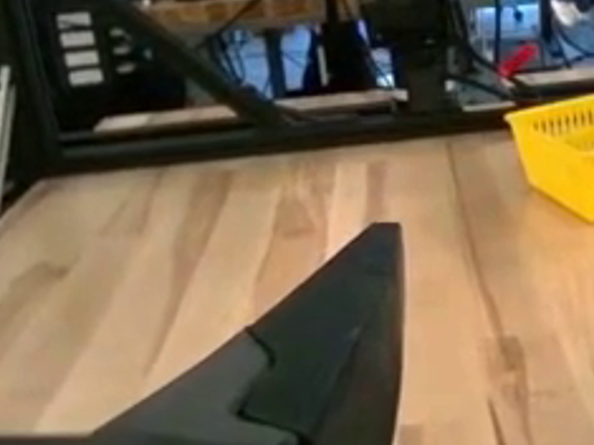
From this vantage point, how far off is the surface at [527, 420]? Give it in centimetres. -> Approximately 37.6 centimetres.
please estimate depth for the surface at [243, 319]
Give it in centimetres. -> Approximately 50.6 centimetres.
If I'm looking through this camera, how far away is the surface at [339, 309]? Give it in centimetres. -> Approximately 8.4 centimetres.
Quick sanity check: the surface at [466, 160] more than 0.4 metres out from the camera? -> Yes.
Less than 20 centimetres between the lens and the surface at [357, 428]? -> Yes.
